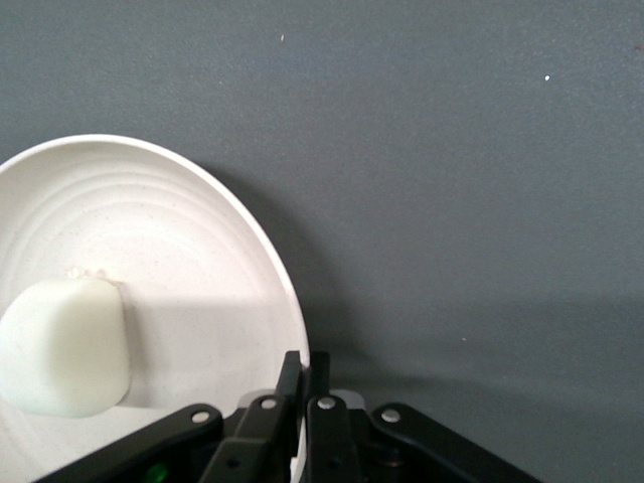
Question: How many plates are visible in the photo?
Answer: There is one plate visible.

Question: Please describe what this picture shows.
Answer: The picture shows a pale, rounded object resting on a whitish round plate on a grey surface, with a black gripper at the bottom edge.

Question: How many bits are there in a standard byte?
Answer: A standard byte contains eight bits.

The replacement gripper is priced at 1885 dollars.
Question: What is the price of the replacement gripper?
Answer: The replacement gripper is priced at 1885 dollars.

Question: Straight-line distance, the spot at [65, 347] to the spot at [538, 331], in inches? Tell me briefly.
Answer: About 7.6 inches apart.

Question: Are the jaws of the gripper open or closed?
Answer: The jaws of the gripper appear to be closed, or very nearly so.

